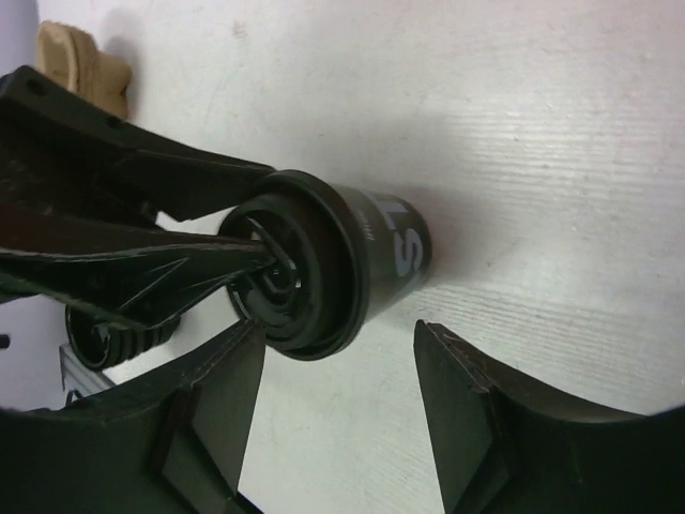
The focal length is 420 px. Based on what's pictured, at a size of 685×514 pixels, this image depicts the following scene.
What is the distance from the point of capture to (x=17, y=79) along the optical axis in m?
0.171

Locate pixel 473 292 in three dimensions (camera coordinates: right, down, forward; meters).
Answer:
(0.076, 0.021, 0.240)

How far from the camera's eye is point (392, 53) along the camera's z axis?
0.253 m

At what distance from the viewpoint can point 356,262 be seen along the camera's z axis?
0.553 feet

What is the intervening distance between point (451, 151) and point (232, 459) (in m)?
0.194

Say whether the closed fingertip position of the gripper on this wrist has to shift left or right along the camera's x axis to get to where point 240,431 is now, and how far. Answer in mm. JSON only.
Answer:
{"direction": "left", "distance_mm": 25}

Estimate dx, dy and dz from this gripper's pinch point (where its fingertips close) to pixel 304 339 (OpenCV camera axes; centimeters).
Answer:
(-1.2, 1.7, 3.2)

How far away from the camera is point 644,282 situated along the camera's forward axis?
0.611 feet

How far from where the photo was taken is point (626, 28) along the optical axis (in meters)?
0.179

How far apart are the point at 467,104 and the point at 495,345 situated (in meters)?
0.134

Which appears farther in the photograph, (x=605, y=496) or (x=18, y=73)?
(x=18, y=73)

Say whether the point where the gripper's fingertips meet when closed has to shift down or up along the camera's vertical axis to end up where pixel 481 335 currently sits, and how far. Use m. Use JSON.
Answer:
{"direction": "down", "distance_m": 0.027}

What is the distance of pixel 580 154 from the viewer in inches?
7.72

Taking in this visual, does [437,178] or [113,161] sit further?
[437,178]

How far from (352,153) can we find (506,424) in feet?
0.777

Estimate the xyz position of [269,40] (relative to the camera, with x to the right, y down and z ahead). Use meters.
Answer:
(-0.054, -0.164, 0.320)

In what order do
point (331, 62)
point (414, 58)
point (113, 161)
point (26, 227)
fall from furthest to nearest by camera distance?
point (331, 62), point (414, 58), point (113, 161), point (26, 227)

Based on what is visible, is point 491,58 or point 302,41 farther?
point 302,41

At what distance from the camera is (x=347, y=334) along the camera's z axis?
18.0 centimetres

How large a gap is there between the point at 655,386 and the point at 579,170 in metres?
0.104

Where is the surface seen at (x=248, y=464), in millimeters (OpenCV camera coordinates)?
(-91, 208, 418)

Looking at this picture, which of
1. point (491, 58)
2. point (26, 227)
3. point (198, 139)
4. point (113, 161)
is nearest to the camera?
point (26, 227)

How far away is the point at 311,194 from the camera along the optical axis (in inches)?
6.79

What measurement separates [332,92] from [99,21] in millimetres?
395

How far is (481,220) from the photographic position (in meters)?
0.232

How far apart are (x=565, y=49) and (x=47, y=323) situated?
0.853m

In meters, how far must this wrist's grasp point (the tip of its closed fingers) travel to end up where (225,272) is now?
0.069
